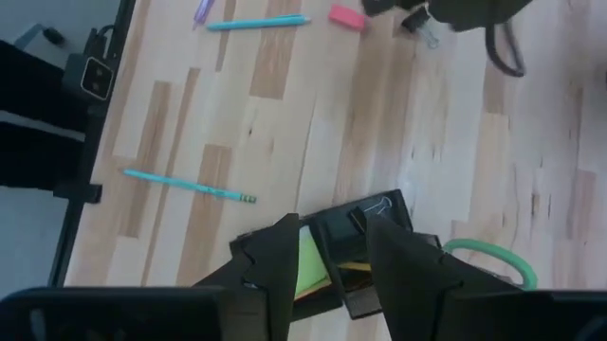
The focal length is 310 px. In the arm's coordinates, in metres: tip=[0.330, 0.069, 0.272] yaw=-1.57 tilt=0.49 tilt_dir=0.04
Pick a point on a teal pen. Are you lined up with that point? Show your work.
Teal pen: at (239, 197)
Where the gripper would land: (317, 217)
Gap right in the image ~ -0.100 m
Gap up in the image ~ 0.025 m
Image right, in the arm's axes = (cos(yaw), sin(yaw)) = (cos(-1.57), sin(-1.57)) = (0.001, -1.000)
Image up, in the arm's axes = (-sin(yaw), cos(yaw)) = (1.000, 0.001)
Move = gap right * image right + gap up * image up = -0.100 * (0.001, -1.000) + 0.025 * (1.000, 0.001) = (0.025, 0.100) m
New position = tip + move = (0.330, 0.069) + (0.025, 0.100) = (0.355, 0.169) m
Length of the move = sqrt(0.025**2 + 0.100**2) = 0.103 m
Lined up (within 0.02 m)? 0.103 >= 0.02, so no
